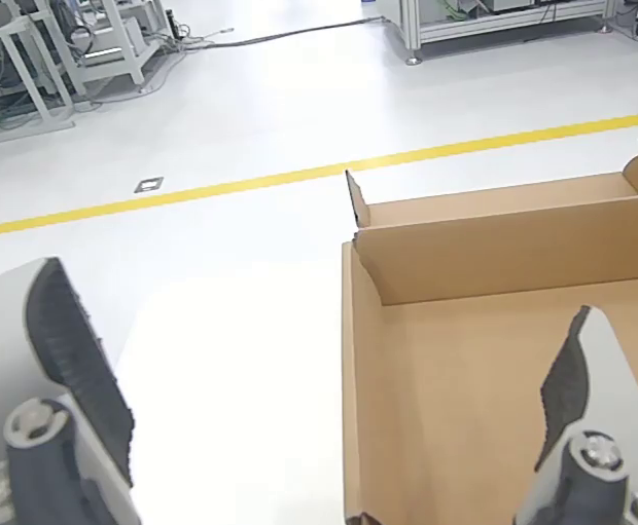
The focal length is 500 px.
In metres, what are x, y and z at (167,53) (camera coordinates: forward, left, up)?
(4.175, 1.281, 1.761)

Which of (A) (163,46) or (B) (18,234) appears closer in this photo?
(B) (18,234)

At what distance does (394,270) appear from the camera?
38.7cm

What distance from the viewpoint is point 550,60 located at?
2694 millimetres

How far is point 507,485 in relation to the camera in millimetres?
265

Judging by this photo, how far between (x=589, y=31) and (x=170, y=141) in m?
2.56

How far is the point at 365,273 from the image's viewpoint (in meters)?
0.38

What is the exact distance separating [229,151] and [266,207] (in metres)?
0.63

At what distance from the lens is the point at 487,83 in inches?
101.68

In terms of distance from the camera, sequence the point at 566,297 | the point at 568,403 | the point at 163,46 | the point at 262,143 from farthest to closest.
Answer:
the point at 163,46
the point at 262,143
the point at 566,297
the point at 568,403

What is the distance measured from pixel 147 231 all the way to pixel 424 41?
2045 mm

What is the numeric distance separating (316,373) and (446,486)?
0.13m

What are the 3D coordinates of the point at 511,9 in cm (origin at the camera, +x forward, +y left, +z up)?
(295.0, -115.2, 151.2)

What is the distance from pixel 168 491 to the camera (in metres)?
0.31

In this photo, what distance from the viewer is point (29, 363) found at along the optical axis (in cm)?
8.3

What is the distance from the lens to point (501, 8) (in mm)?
2881

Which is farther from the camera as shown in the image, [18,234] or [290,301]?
[18,234]

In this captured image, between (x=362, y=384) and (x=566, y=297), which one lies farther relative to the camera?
(x=566, y=297)

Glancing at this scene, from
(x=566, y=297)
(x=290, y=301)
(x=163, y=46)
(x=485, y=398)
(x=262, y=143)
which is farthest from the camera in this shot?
(x=163, y=46)

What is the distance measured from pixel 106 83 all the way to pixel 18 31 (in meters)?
0.78

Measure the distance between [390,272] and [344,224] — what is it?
58.20 inches

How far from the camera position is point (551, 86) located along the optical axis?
2.44 metres

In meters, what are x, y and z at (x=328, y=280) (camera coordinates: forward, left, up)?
(0.450, -0.009, -0.017)
